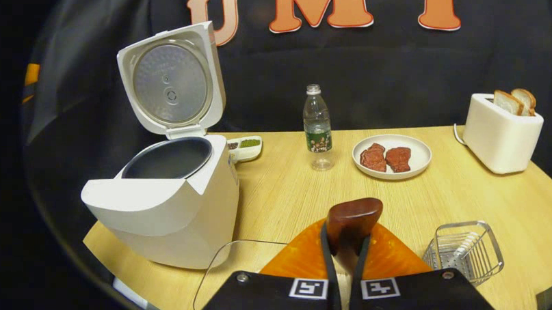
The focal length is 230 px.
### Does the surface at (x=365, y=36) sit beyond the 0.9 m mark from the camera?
No

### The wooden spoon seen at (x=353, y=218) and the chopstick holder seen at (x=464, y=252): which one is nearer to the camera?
wooden spoon

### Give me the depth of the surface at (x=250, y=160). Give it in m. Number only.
0.652

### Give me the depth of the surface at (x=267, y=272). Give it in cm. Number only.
8.9

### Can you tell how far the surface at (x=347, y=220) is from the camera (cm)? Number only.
10.2

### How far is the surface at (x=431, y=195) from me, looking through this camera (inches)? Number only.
13.3

